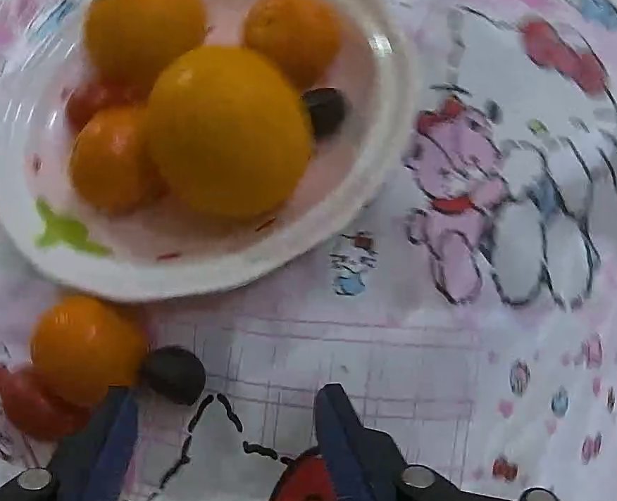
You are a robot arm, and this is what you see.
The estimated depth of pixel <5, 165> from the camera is 16.7 cm.
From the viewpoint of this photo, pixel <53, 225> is 16.2 cm away.
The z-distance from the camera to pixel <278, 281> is 15.4 cm.
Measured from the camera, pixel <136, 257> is 15.7 cm away.
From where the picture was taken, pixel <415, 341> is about 13.7 cm away.
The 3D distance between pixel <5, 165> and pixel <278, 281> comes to 14.2 cm.
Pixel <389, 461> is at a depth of 8.3 cm.
